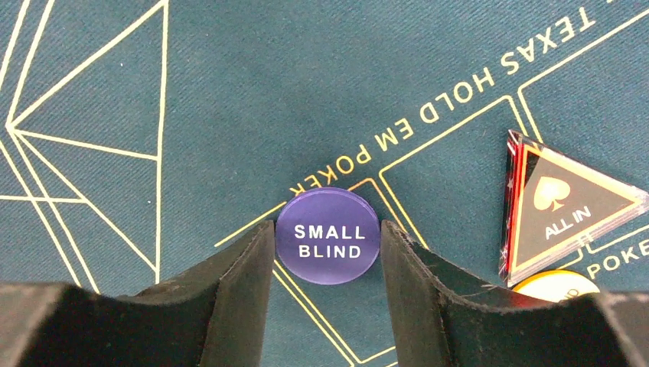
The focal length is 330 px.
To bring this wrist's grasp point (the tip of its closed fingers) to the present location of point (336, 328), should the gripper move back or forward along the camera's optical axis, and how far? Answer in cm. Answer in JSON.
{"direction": "forward", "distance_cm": 2.2}

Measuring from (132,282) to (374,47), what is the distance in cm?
15.5

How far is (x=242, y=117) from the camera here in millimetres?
133

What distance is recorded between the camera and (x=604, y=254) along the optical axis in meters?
0.154

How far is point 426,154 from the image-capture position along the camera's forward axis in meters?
0.137

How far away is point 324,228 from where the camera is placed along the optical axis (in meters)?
0.138

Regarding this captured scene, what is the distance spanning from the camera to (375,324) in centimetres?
16.9

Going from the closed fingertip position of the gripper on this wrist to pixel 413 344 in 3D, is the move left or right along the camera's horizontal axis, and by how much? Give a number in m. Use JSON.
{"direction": "right", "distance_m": 0.024}

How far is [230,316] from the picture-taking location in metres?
0.075

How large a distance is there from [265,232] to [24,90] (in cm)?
11.2

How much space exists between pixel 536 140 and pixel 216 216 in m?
0.137

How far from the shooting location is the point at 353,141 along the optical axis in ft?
0.447

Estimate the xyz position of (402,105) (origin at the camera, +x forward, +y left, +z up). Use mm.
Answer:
(131, -28, 33)

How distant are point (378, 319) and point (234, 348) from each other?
105 mm

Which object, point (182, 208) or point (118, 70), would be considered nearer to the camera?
point (118, 70)

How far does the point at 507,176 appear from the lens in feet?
0.454

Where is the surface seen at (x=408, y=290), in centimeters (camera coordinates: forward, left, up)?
(9.4, -2.2, -2.9)

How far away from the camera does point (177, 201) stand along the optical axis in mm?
146

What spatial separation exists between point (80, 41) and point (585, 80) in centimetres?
19.3

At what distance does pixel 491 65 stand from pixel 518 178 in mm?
46

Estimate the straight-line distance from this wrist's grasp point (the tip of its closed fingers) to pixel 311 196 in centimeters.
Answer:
2.7

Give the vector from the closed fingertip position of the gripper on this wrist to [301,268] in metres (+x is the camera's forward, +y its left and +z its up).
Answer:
(-0.004, 0.011, -0.009)

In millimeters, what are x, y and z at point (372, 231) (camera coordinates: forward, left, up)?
(138, -17, -18)
